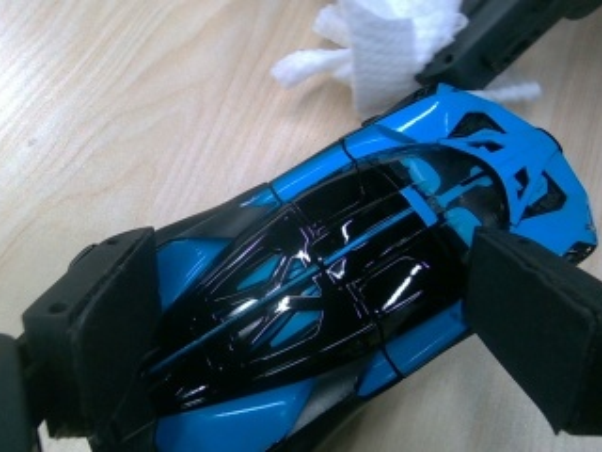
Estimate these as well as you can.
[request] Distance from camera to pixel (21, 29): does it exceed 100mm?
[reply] Yes
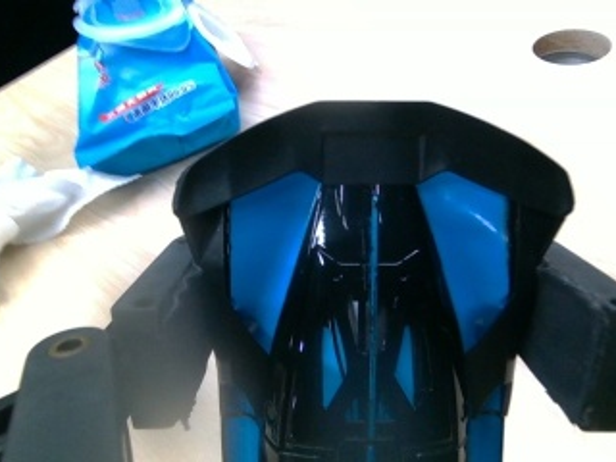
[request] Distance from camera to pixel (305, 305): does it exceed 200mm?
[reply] No
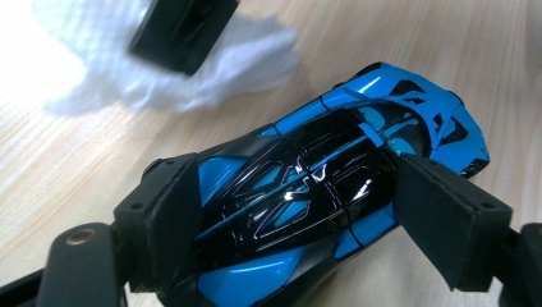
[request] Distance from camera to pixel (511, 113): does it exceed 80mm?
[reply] Yes
